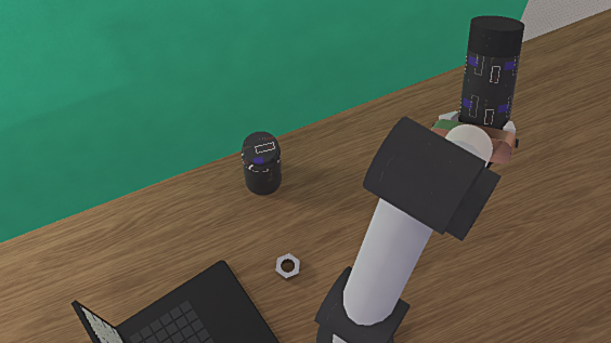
Q: Which is closest to the camera between the bottle located at (491, 71) and the nut located at (287, 260)?
a) the bottle b) the nut
A: a) the bottle
Q: What is the true 3D distance from the spot at pixel (56, 168) to the jar located at (261, 162)?
a) 1.2 ft b) 2.4 ft
A: b) 2.4 ft
Q: Compute the depth of the jar located at (261, 162) in camera coordinates.
a) 2.0 ft b) 9.3 ft c) 0.9 ft d) 4.3 ft
A: d) 4.3 ft
Q: I'd like the distance from the camera to the spot at pixel (56, 168).
a) 6.0 ft b) 0.6 ft c) 2.8 ft d) 1.3 ft
A: a) 6.0 ft
